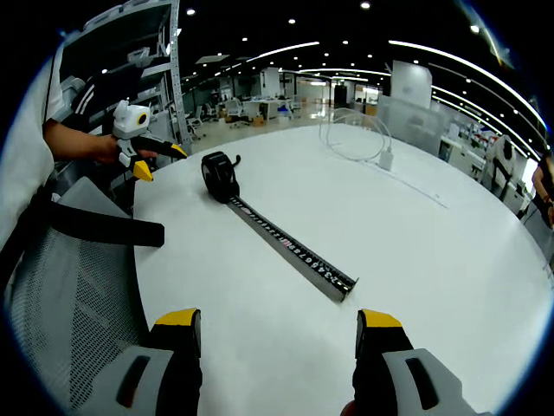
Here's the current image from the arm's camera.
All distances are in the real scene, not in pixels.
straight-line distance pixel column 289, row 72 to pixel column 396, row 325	647.2 cm
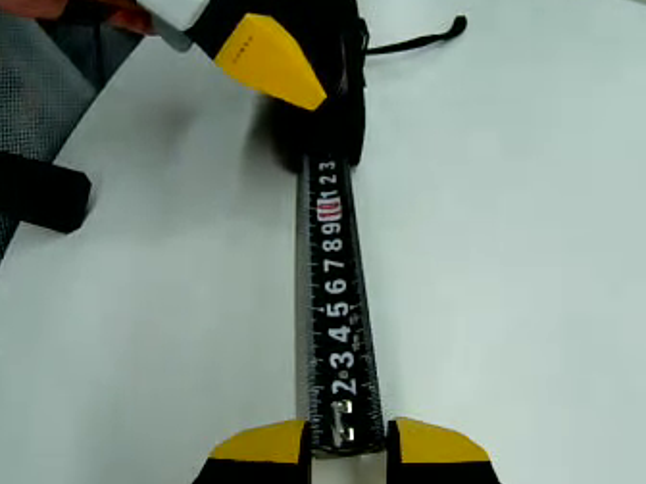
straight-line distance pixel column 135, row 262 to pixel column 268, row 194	7.7 cm
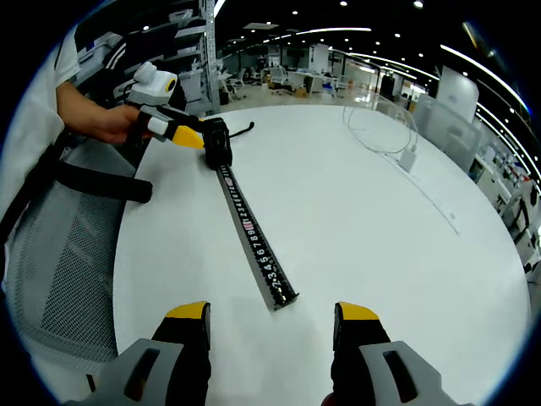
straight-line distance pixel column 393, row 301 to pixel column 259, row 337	15.6 cm
